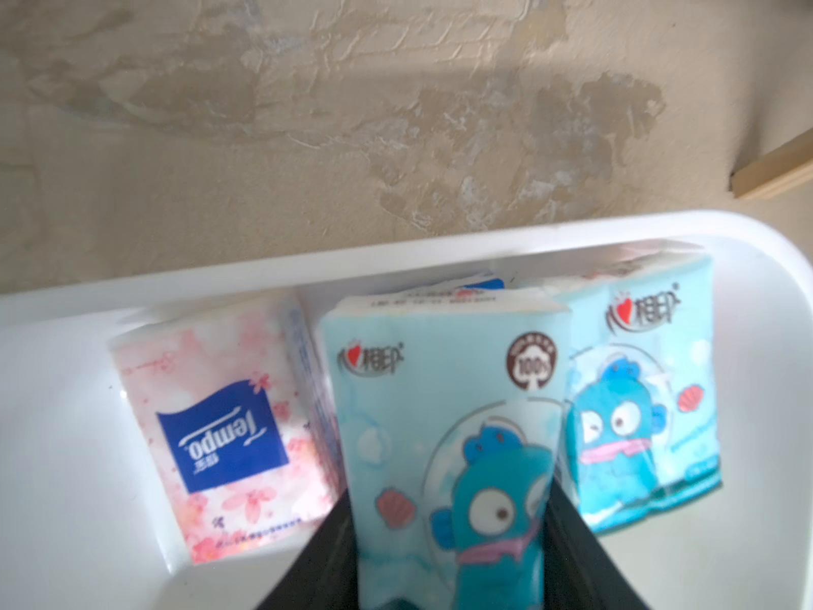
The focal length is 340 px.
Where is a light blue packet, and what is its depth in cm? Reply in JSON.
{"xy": [449, 367], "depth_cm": 6.6}
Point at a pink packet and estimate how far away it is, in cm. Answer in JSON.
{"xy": [236, 420], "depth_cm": 10.3}
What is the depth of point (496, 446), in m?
0.067
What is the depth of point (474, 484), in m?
0.068
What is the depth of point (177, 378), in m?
0.099
